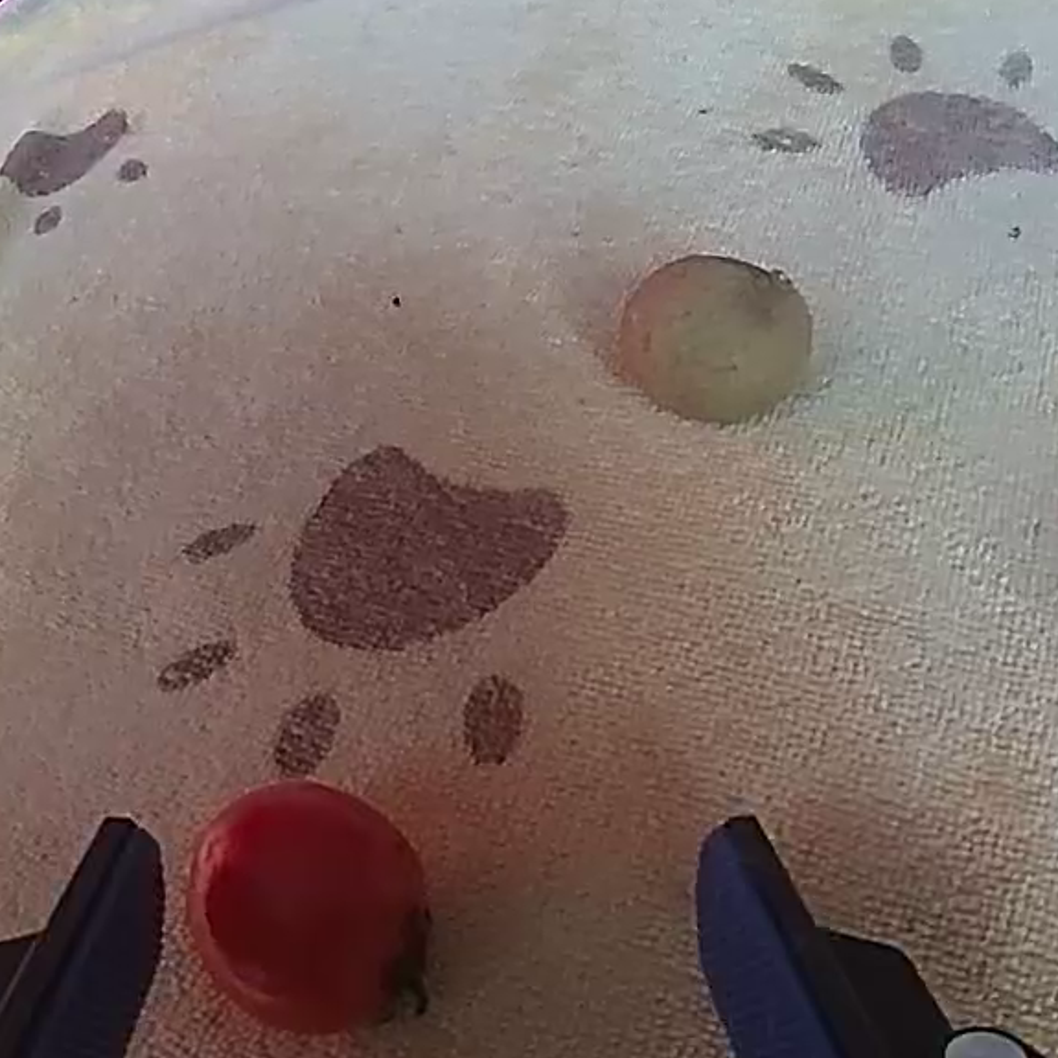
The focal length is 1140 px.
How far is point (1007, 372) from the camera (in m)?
0.166
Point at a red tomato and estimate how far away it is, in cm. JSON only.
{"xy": [302, 902], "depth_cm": 12.2}
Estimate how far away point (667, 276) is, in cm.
16.9
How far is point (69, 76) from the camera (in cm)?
33.6
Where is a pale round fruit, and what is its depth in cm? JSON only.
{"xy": [713, 335], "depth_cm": 16.3}
